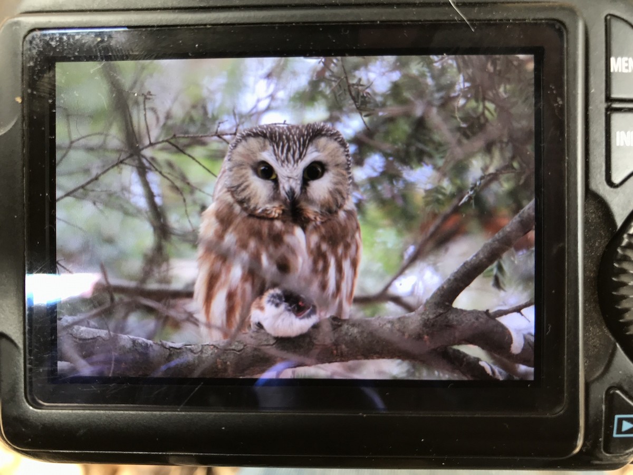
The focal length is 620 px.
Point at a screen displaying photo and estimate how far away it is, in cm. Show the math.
Position in the image: (297, 218)
Edge pixels: (57, 221), (532, 214)
Apparent size = √((532 − 57)² + (221 − 214)²) = 475 px
Real size ≈ 6.3 cm
Depth = focal length × real size ÷ apparent size = 620 × 6.3 ÷ 475 = 8.2 cm
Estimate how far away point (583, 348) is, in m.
0.083
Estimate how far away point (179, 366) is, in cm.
8.3
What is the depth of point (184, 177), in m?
0.083
